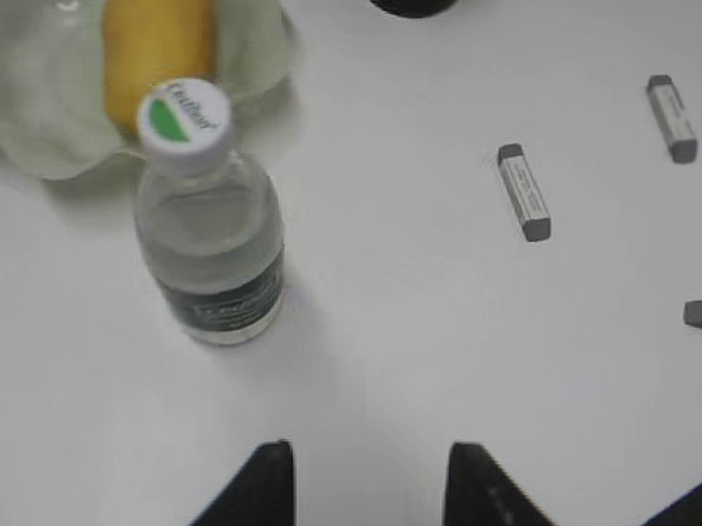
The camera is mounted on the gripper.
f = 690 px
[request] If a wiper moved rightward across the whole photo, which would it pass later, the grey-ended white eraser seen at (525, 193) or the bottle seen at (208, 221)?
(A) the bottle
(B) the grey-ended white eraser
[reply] B
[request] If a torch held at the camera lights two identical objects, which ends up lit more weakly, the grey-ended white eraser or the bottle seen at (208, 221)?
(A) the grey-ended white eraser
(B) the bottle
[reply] A
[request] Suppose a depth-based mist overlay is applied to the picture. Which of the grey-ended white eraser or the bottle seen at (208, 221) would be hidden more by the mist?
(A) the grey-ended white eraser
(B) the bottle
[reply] A
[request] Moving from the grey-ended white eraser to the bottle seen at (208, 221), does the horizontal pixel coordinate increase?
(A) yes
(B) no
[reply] B
